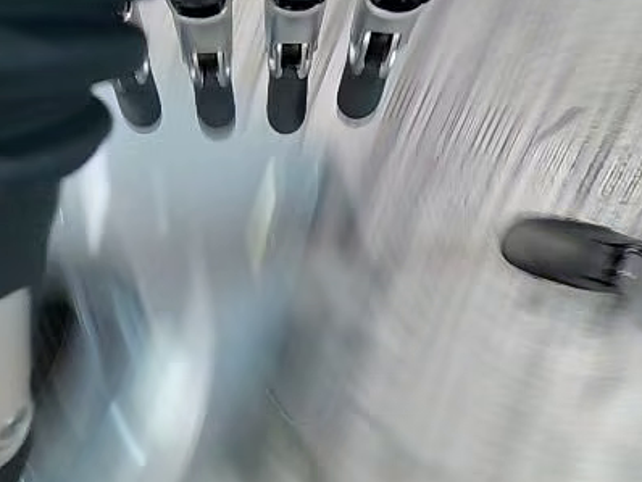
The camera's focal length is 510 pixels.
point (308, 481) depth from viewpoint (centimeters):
68.5
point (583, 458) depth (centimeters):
57.7
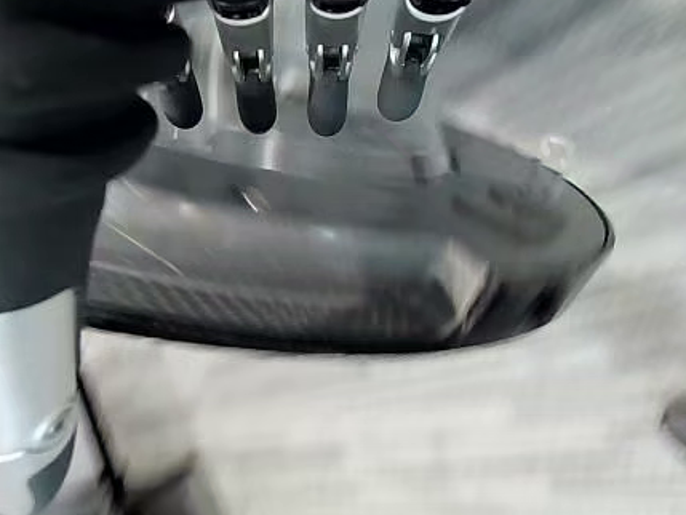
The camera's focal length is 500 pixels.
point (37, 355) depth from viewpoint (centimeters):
6.8
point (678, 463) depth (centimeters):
58.1
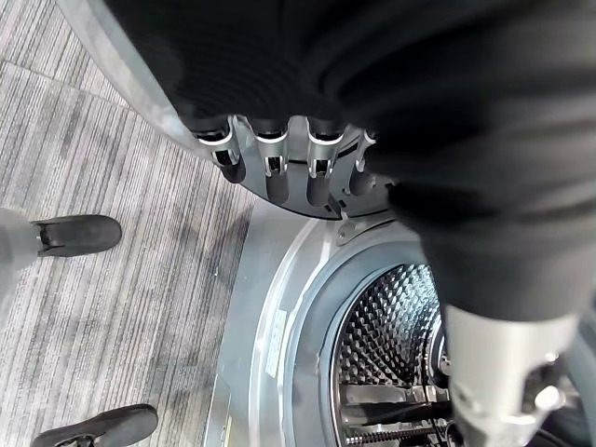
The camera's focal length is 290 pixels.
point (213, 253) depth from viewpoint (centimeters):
60.3
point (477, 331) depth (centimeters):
6.7
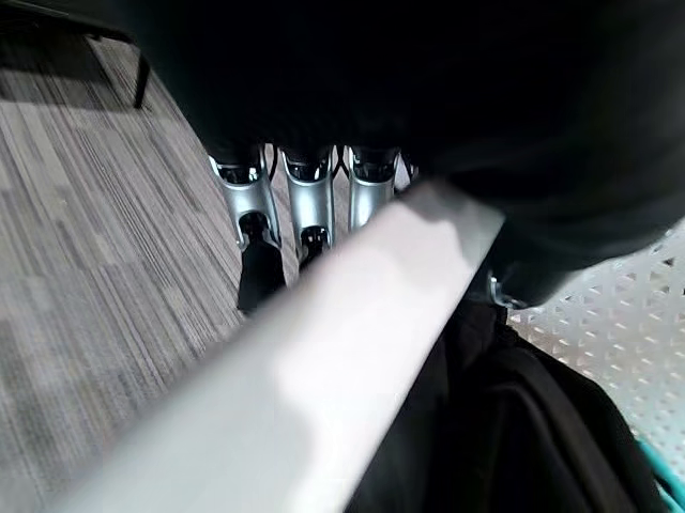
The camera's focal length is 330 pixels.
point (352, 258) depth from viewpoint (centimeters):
6.9
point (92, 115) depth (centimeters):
87.2
